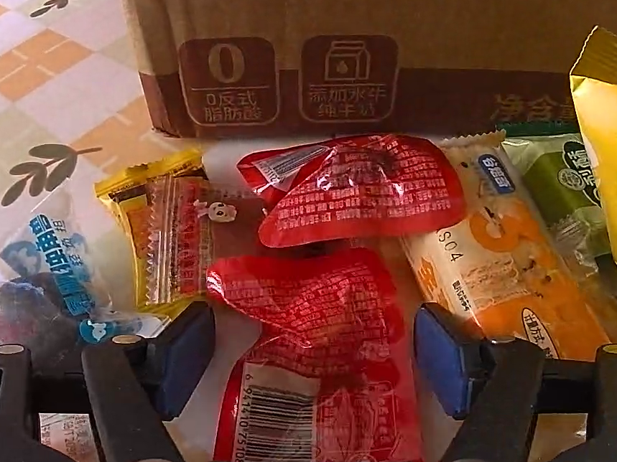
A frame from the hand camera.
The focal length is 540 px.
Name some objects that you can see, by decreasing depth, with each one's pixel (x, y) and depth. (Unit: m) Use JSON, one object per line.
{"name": "yellow snack packet", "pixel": [124, 193], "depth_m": 0.187}
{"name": "red snack packet", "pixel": [383, 185], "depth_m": 0.164}

